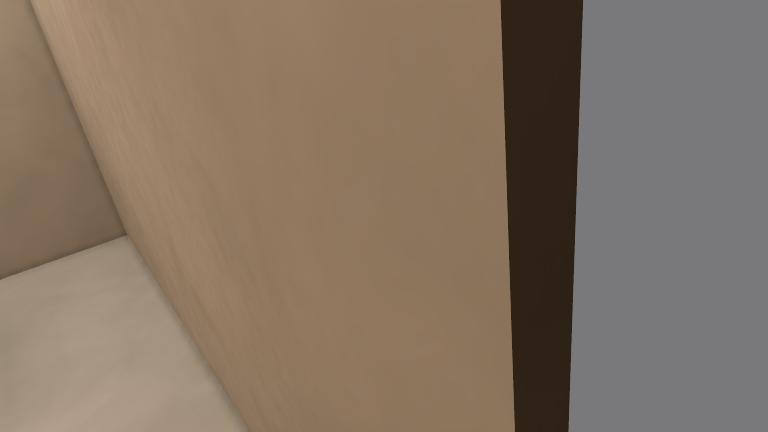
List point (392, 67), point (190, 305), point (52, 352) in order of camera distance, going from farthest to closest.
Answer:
point (52, 352)
point (190, 305)
point (392, 67)

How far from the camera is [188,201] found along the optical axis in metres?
0.92

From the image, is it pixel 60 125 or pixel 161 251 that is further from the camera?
pixel 60 125

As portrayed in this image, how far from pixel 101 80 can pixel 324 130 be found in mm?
1279

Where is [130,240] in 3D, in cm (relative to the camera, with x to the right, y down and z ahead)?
(-169.3, 16.4, 311.6)

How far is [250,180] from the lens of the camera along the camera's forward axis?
553mm

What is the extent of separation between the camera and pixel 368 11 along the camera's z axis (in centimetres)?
26.5

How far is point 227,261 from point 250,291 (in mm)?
96

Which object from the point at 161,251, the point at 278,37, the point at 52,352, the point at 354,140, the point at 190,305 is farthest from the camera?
the point at 52,352

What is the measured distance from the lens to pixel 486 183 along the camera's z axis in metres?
0.24

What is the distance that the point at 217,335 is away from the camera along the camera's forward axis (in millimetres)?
1301

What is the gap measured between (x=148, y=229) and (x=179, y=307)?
36.6 cm

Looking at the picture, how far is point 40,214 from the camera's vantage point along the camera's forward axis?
288.4 centimetres

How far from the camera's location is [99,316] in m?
2.30

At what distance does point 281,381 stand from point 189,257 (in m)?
0.52

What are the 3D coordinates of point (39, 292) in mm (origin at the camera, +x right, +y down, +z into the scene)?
(-1935, 430, 2620)

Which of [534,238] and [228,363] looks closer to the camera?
[534,238]

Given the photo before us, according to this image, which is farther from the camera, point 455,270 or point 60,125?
point 60,125

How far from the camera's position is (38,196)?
2.85 m

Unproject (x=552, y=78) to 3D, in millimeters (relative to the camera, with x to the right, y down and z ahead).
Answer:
(82, -67, 228)

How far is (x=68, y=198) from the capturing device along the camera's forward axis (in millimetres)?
2951

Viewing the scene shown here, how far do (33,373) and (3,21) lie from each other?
192.7 cm

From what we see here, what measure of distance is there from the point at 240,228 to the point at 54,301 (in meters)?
2.44
